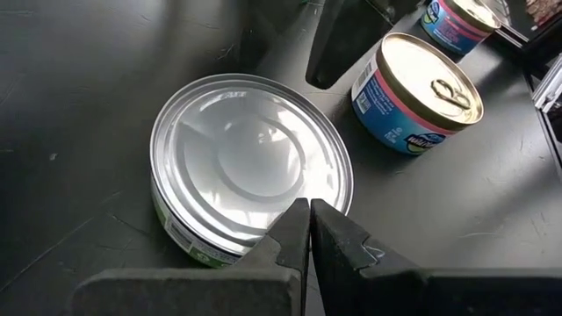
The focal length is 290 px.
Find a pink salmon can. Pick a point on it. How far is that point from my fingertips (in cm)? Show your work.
Where the fingertips would meet: at (309, 210), depth ≈ 11.0 cm
Pink salmon can: at (417, 92), depth ≈ 17.9 cm
Ahead = object depth - fingertip depth = 17.9 - 11.0 = 6.9 cm
Right of the fingertips ≈ 7.5 cm
Down from the fingertips ≈ -6.2 cm
Straight-line distance = √(ahead² + right² + down²) = √(6.9² + 7.5² + (-6.2)²) = 11.9 cm
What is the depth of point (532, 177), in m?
0.256
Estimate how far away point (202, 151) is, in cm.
10.5
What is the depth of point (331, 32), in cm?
11.1
